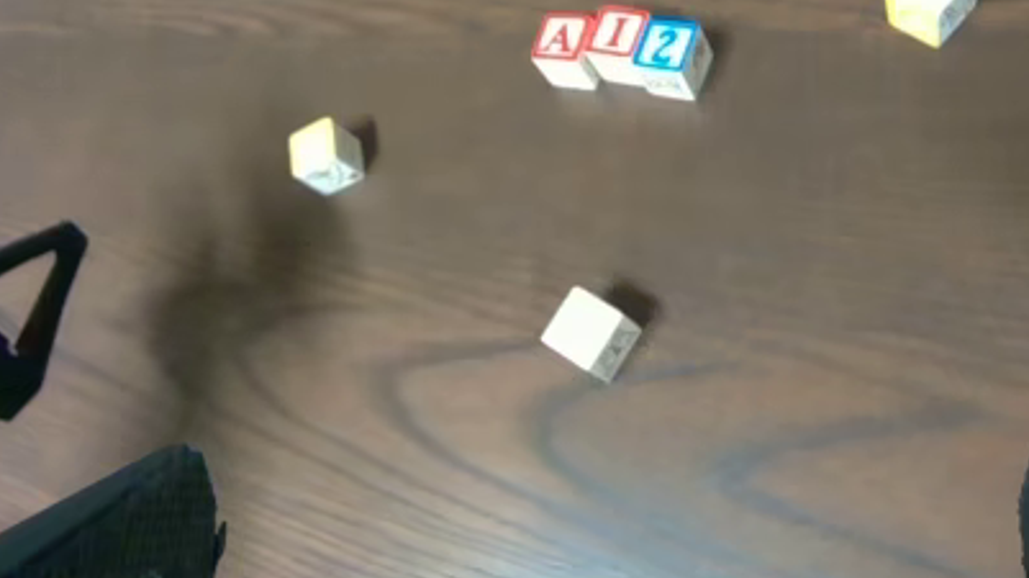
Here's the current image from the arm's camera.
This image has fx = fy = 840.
To centre the small block near <324, 150> in a zoomed-in view, which direction should the image itself be dragged, right or left?
Answer:
right
A tray lid slides in from the camera's right side. Which is hidden last: the cube near <594, 335> or the small block near <324, 150>?
Answer:
the small block
